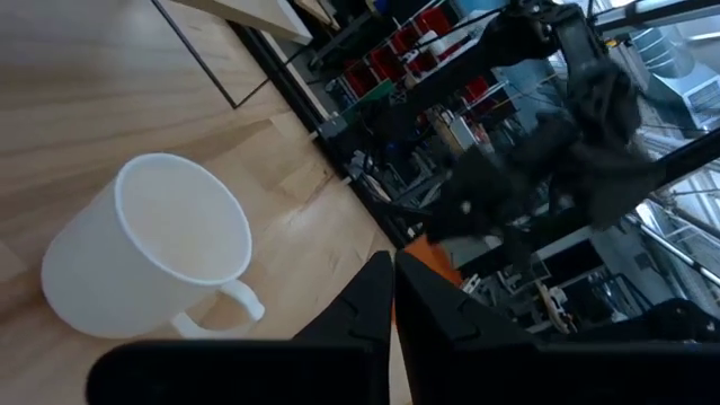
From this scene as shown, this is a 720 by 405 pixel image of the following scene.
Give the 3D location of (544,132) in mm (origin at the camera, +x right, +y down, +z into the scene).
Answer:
(200, -76, 392)

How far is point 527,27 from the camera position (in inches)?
21.33

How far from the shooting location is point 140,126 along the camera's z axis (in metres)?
0.345

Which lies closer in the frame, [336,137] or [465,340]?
[465,340]

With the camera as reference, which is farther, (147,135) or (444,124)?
(444,124)

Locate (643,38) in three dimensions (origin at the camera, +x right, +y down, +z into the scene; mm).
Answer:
(2427, -1396, 3087)

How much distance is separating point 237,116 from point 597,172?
0.439 meters

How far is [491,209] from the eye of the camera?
0.395 metres

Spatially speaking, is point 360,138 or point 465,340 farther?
point 360,138

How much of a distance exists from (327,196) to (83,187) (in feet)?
1.252

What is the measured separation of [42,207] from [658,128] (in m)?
4.390

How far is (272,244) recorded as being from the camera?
417 mm

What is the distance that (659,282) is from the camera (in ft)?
12.005

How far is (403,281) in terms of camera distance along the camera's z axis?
8.9 centimetres

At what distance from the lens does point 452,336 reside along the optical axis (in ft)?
0.196

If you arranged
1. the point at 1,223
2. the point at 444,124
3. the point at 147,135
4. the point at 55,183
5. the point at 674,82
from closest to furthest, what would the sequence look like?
the point at 1,223
the point at 55,183
the point at 147,135
the point at 444,124
the point at 674,82

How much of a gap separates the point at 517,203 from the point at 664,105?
3906 millimetres

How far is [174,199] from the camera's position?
0.772 feet

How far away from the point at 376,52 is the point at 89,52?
3562mm

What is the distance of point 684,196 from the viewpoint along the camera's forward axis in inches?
142.03

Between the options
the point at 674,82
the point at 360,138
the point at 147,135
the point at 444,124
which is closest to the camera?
the point at 147,135

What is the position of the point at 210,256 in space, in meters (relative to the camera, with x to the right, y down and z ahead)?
(-0.100, 0.036, 0.243)

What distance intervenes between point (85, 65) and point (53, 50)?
2.3cm
